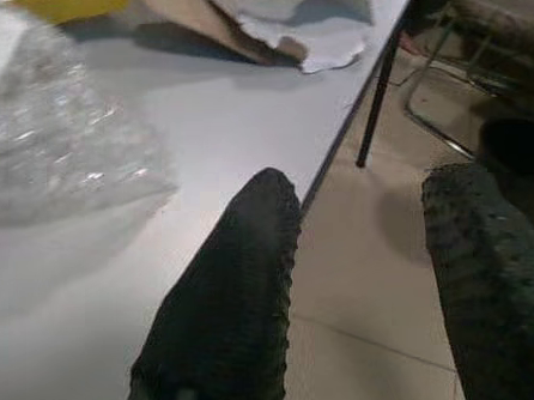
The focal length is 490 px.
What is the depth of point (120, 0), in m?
0.260
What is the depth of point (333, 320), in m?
0.923
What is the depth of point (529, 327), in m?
0.059
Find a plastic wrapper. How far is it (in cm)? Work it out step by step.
Position in the image: (53, 150)
Endpoints: (52, 217), (63, 35)
Span in the image = √((63 − 52)² + (217 − 35)²) = 182 px
Physical span ≈ 7.0 cm
Depth = focal length × physical span ÷ span in the image = 490 × 7.0 ÷ 182 = 18.8 cm
